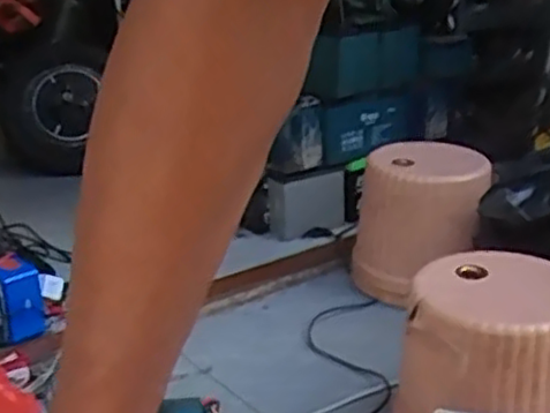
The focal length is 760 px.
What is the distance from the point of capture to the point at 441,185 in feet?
4.907

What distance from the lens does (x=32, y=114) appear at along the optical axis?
97.55 inches

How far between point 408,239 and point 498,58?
997mm

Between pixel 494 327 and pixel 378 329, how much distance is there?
526 mm

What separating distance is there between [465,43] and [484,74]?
0.215 m

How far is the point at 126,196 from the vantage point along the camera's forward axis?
0.310 m

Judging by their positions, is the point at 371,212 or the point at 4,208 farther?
the point at 4,208

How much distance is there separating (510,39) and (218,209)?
2.051 meters

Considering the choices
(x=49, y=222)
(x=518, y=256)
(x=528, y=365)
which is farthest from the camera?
(x=49, y=222)

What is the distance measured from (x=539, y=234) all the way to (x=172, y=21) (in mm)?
1105

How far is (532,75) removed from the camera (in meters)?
2.289

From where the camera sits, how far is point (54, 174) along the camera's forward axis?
238.4 cm

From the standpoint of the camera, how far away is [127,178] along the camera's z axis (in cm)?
31.0

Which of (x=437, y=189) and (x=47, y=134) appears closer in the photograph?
(x=437, y=189)

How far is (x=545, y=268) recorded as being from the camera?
3.657 feet

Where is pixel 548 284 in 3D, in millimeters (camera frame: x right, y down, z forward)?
(390, 111, 1082)

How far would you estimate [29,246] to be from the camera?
1777mm

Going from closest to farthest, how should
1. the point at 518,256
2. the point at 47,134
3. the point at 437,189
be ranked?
the point at 518,256 → the point at 437,189 → the point at 47,134

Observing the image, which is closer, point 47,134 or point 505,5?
point 505,5

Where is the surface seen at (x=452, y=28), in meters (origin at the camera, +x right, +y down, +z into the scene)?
(0.474, -0.476, 2.032)

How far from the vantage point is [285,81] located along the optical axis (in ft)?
1.120

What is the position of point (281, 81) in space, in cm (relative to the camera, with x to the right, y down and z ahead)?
(0.3, -5.6, 33.9)

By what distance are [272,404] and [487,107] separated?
138.7 cm
